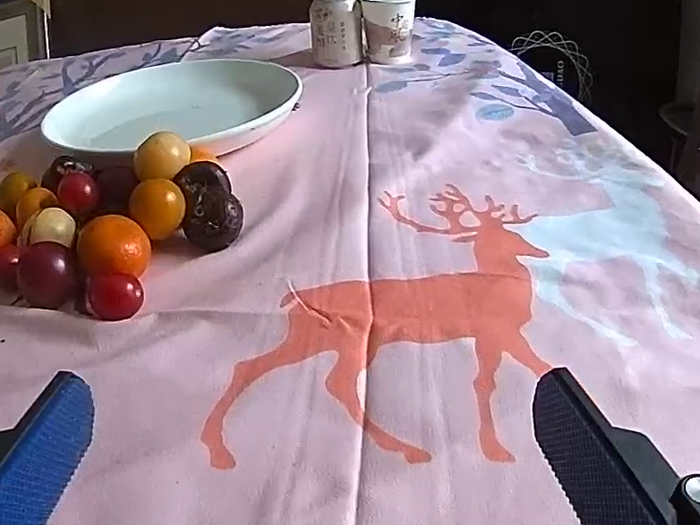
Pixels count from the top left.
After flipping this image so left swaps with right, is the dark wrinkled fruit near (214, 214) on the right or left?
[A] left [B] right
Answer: [B] right
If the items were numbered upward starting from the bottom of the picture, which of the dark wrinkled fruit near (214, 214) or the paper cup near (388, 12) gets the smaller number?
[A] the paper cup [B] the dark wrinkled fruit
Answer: [B] the dark wrinkled fruit
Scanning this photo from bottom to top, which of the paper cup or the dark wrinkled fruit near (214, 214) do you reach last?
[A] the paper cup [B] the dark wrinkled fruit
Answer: [A] the paper cup
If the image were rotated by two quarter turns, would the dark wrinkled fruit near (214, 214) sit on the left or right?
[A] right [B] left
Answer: [A] right
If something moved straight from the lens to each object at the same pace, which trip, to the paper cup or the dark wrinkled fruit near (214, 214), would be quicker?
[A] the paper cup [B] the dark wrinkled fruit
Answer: [B] the dark wrinkled fruit
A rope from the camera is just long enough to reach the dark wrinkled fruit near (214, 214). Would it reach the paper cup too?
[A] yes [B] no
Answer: [B] no
